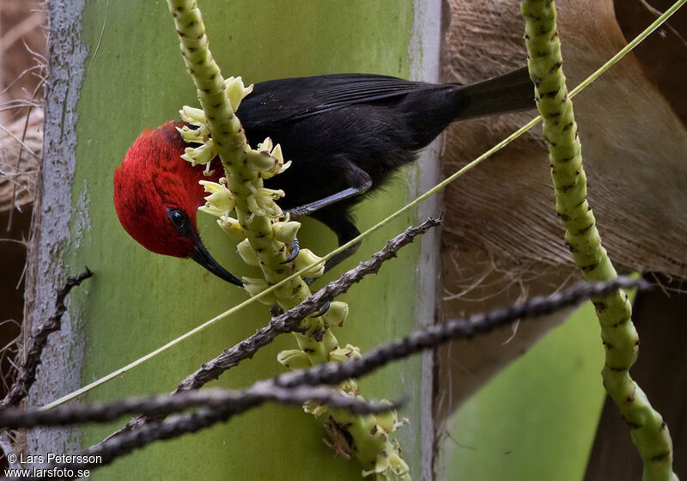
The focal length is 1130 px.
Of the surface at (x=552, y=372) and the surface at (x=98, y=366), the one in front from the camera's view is the surface at (x=98, y=366).
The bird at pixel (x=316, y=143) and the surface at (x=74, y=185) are 6.1 cm apart.
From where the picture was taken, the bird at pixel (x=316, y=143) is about 27.5 cm away.
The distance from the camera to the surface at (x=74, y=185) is 24.4 cm.
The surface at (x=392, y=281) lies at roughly 25.6 cm from the camera.
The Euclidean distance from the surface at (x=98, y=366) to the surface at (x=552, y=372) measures 17.6 cm.
